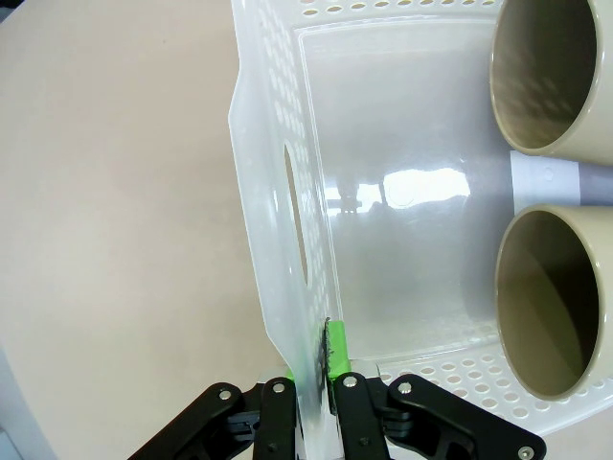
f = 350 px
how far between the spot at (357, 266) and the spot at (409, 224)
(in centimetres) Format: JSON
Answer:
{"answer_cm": 3.8}
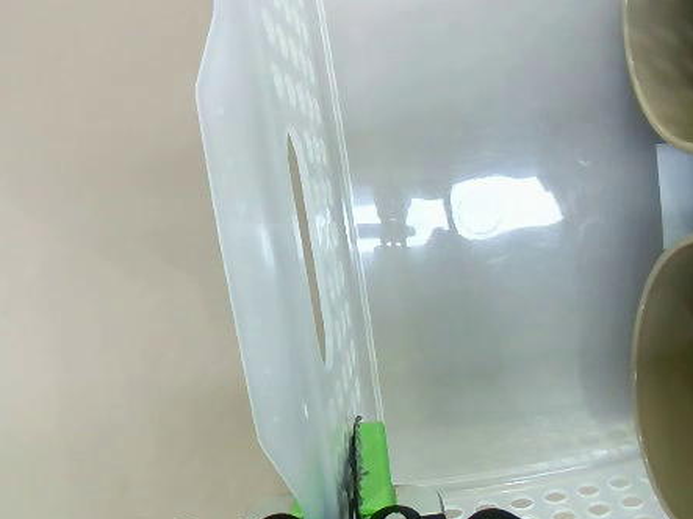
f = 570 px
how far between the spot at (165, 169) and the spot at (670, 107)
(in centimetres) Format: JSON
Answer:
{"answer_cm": 17.4}
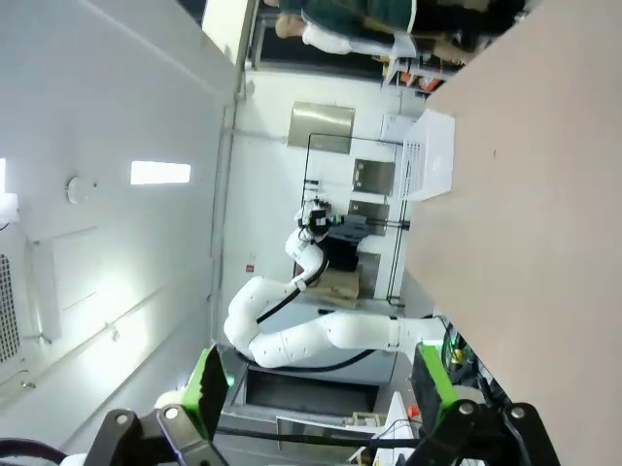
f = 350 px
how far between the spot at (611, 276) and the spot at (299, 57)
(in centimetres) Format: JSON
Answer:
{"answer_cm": 445.2}
